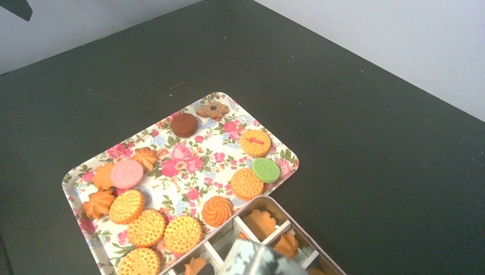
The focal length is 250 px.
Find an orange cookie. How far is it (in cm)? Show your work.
Location: (246, 184)
Edge pixels: (235, 194), (255, 176)
Apparent span = √((255 - 235)² + (194 - 176)²) = 27 px
Actual span ≈ 3.9 cm
Distance from the camera = focal length · actual span / apparent span = 250 · 3.9 / 27 = 36.1 cm
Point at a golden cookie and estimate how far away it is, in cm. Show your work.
Location: (147, 226)
Edge pixels: (128, 228), (165, 228)
Apparent span = 165 - 128 = 37 px
Actual span ≈ 4.8 cm
Distance from the camera = focal length · actual span / apparent span = 250 · 4.8 / 37 = 32.4 cm
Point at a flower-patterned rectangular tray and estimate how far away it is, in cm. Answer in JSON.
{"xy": [201, 158], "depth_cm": 39.1}
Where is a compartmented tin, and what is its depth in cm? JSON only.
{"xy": [211, 250], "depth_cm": 26.8}
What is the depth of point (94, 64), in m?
0.535
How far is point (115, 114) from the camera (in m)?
0.448
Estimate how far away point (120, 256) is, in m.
0.304
